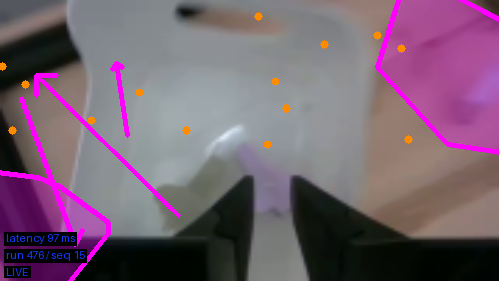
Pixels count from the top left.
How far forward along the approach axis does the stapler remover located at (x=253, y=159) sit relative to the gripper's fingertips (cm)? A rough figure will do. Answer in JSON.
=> {"estimate_cm": 7}
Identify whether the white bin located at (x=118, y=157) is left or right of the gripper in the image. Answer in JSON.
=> {"estimate": "left"}
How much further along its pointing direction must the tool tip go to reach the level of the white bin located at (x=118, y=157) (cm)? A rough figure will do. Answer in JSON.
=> {"estimate_cm": 6}
